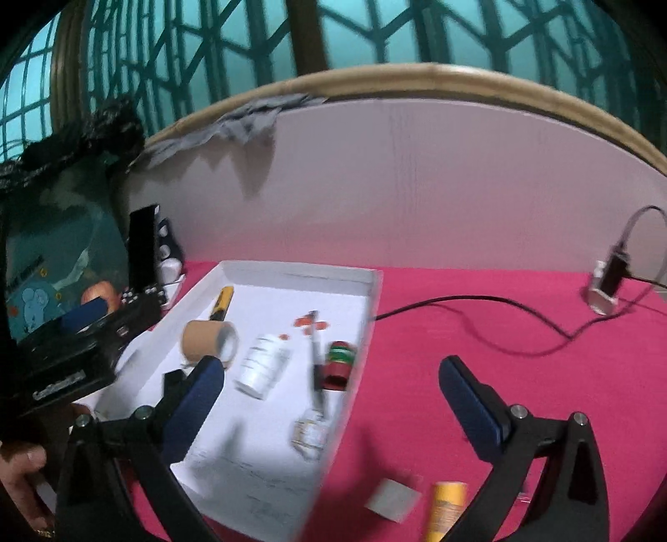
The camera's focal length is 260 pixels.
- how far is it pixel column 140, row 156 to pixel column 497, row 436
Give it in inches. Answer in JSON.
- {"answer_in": 23.2}
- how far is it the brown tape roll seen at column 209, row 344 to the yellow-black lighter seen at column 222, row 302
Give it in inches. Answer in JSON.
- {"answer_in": 4.4}
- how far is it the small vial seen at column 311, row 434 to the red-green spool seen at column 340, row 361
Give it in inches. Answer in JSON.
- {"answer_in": 2.8}
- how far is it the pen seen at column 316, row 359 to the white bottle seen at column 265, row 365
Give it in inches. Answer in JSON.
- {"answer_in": 2.2}
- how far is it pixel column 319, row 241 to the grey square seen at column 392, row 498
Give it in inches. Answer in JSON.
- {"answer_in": 13.8}
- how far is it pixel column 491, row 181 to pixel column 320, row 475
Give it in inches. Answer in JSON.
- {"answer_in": 15.2}
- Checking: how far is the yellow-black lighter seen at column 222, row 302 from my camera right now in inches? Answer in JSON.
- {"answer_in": 13.4}
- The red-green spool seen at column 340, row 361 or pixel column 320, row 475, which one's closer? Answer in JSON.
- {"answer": "pixel column 320, row 475"}
